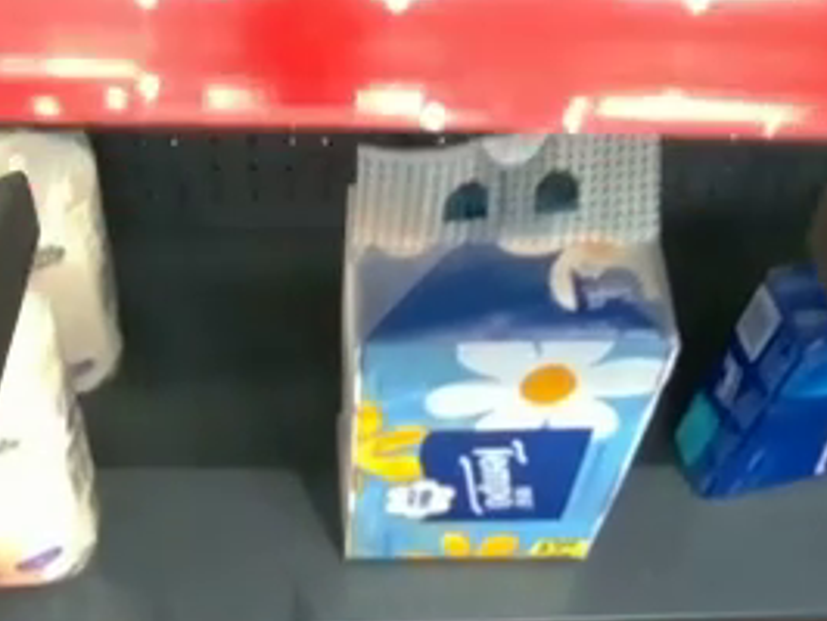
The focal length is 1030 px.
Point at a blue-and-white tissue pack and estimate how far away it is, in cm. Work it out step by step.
Position in the image: (508, 281)
Edge pixels: (346, 347), (676, 347)
Span in the image = 676 − 346 = 330 px
Physical span ≈ 13.8 cm
Distance from the camera = focal length × physical span / span in the image = 1030 × 13.8 / 330 = 43.1 cm
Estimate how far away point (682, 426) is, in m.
0.61
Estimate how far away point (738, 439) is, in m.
0.55
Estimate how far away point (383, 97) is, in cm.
22.9
